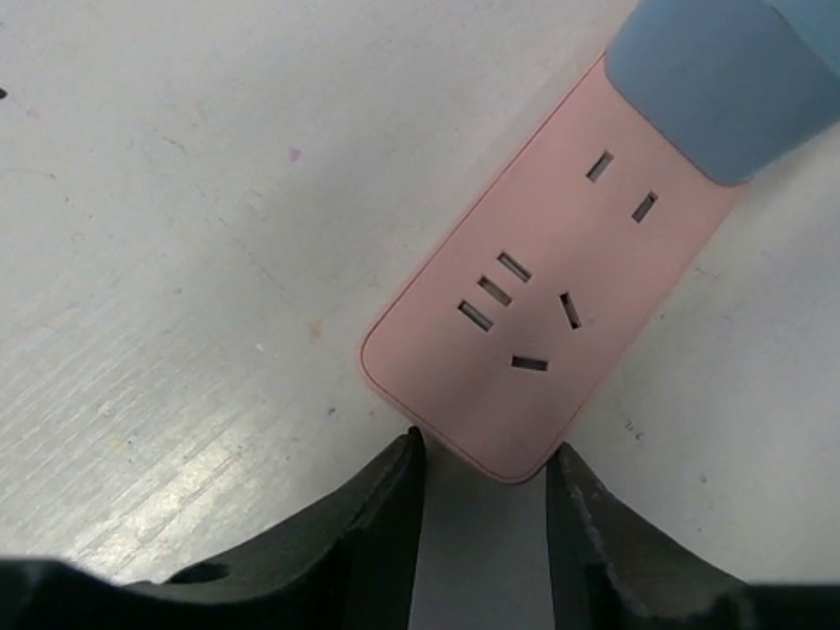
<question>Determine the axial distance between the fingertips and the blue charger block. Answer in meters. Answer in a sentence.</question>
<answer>To be level with the blue charger block, the gripper must still advance 0.034 m.</answer>
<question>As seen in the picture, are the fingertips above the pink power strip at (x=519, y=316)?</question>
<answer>No.</answer>
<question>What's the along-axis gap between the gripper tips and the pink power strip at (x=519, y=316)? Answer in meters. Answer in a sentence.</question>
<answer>In the gripper's forward direction, the gap from the tips to the pink power strip measures 0.012 m.</answer>
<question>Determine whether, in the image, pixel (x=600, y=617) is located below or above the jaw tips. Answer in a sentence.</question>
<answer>Pixel (x=600, y=617) appears below the jaw tips in the image.</answer>
